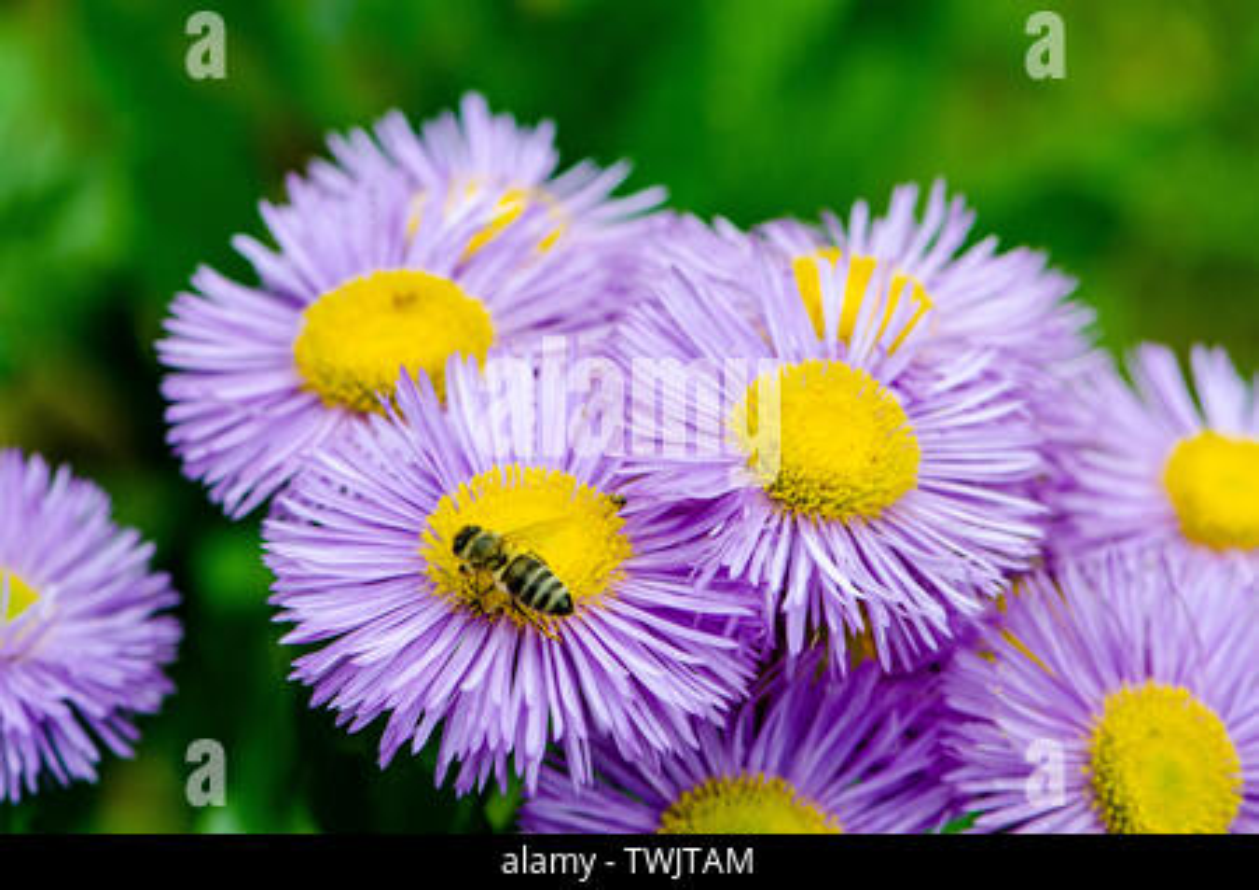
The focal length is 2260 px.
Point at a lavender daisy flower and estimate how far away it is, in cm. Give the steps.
Position in the image: (493, 611)
Edges: (292, 488), (734, 695)
Span in pixels = √((734 − 292)² + (695 − 488)²) = 488 px
True span ≈ 4.0 cm
Depth = focal length × true span ÷ span in pixels = 2260 × 4.0 ÷ 488 = 18.5 cm
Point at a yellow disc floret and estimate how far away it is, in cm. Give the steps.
Position in the image: (532, 530)
Edges: (423, 535), (625, 535)
Span in pixels = 625 − 423 = 202 px
True span ≈ 1.7 cm
Depth = focal length × true span ÷ span in pixels = 2260 × 1.7 ÷ 202 = 19.0 cm
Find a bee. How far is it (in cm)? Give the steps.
Position in the image: (516, 572)
Edges: (457, 533), (572, 608)
Span in pixels = √((572 − 457)² + (608 − 533)²) = 137 px
True span ≈ 1.1 cm
Depth = focal length × true span ÷ span in pixels = 2260 × 1.1 ÷ 137 = 18.1 cm
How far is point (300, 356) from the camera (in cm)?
21.2
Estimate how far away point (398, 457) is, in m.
0.194
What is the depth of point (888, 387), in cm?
19.9
